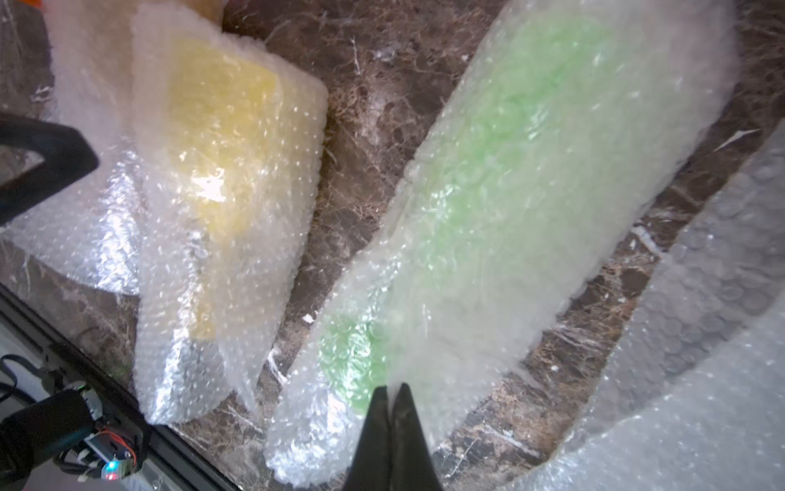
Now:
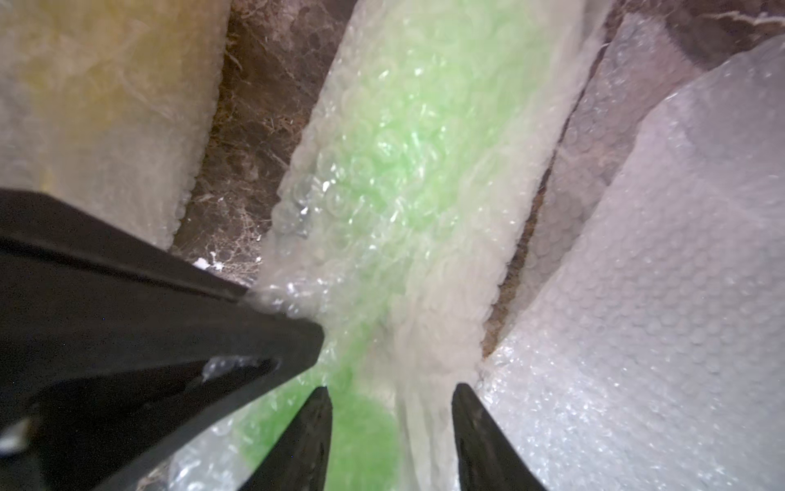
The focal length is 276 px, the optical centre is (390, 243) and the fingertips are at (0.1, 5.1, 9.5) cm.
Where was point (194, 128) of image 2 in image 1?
[301, 223]
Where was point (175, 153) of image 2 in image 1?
[289, 243]
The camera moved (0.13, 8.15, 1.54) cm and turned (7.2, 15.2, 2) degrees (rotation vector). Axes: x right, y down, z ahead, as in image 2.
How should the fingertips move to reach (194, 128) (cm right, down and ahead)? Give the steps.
In image 1: (301, 223)
Lens distortion: small
Without the rotation = (301, 223) rotated by (-7.2, -15.2, -2) degrees = (210, 263)
Parallax in y = 263 - 128 = 135 px
Pixels from centre = 263 - 243 = 20 px
Depth = (focal length * move down - pixels from centre * move ahead) / parallax = (276 * 8.15 - 20 * 1.54) / 135 = (2249.4 - 30.8) / 135 = 2218.6 / 135 = 16.4 cm
Right of the camera: about -11.7 cm
Down from the camera: about -6.4 cm
Offset = (right, down, depth) - fingertips = (-11.7, -6.4, 16.4) - (0.1, 5.1, 9.5) = (-11.8, -11.5, 6.9) cm
Between the fingers? no
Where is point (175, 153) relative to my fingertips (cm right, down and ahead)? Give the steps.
In image 1: (289, 243)
Lens distortion: small
Without the rotation = (289, 243) rotated by (-7.2, -15.2, -2) degrees = (194, 286)
Parallax in y = 286 - 153 = 133 px
Pixels from centre = 286 - 243 = 43 px
Depth = (focal length * move down - pixels from centre * move ahead) / parallax = (276 * 8.15 - 43 * 1.54) / 133 = (2249.4 - 66.22) / 133 = 2183.18 / 133 = 16.4 cm
Right of the camera: about -12.8 cm
Down from the camera: about -5.0 cm
Offset = (right, down, depth) - fingertips = (-12.8, -5.0, 16.4) - (0.1, 5.1, 9.5) = (-12.9, -10.1, 6.9) cm
Between the fingers? no
